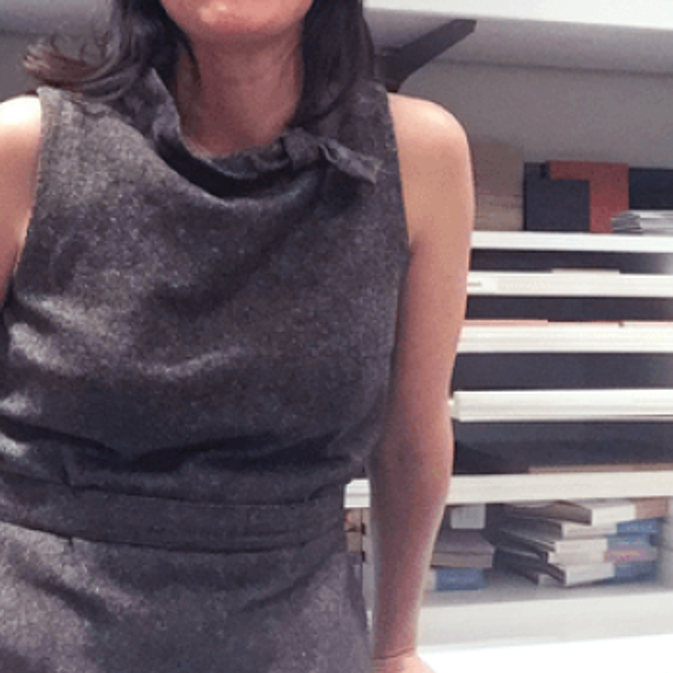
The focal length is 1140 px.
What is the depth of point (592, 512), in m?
1.316
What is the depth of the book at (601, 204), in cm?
149.8
